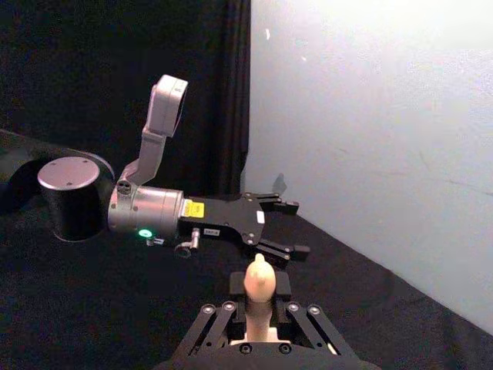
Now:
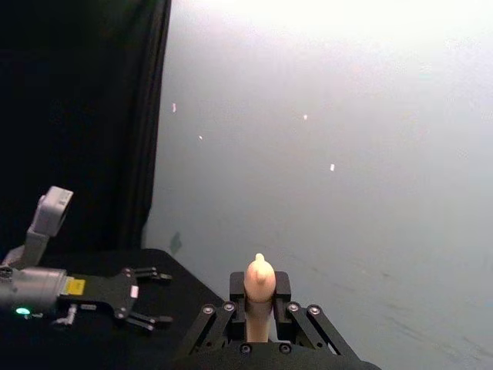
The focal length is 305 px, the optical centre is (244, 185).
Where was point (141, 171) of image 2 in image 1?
[236, 113]
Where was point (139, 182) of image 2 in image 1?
[234, 125]
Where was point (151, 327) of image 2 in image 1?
[287, 257]
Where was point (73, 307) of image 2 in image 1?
[196, 231]
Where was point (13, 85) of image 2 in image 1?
[108, 32]
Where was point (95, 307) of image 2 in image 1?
[218, 232]
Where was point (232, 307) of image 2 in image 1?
on the gripper
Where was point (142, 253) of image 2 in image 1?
hidden
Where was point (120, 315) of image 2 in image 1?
[249, 241]
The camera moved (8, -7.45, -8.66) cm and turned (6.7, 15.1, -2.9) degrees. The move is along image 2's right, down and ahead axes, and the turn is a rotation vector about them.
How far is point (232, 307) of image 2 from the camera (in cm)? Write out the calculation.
In image 1: it moves with the camera, so can't triangulate
Depth by eye ≈ 14.6 cm
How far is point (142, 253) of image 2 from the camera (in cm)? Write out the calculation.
In image 1: hidden, so can't triangulate
Depth by eye ≈ 91.1 cm
